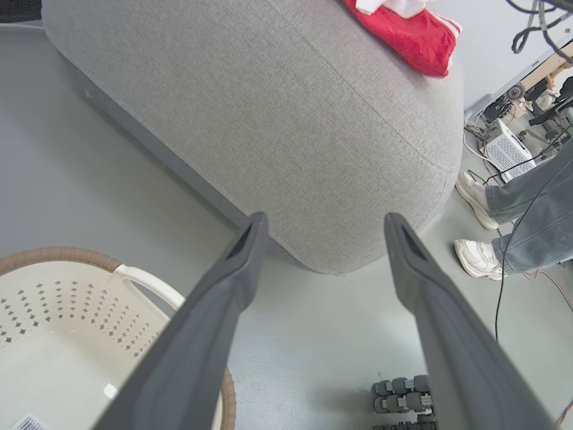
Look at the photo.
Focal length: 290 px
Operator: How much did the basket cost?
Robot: Can't tell from the photo.
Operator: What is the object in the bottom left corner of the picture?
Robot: It is a pale basket with small holes in its side and a brown rim.
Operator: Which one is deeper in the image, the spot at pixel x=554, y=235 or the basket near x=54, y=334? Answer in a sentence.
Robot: For the basket near x=54, y=334 versus the spot at pixel x=554, y=235, the deeper object is the spot at pixel x=554, y=235.
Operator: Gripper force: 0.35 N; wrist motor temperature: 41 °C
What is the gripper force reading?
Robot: 0.35 N
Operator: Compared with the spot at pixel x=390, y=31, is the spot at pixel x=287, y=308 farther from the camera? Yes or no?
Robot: yes
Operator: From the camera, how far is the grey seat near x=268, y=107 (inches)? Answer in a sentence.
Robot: The camera sees the grey seat near x=268, y=107 at a depth of 11.4 inches.
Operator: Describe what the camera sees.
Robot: Between two grey gripper fingers there is a grey upholstered piece of furniture with red and white cloth on top, with a pale basket at the lower left and a person's legs and feet at the right.
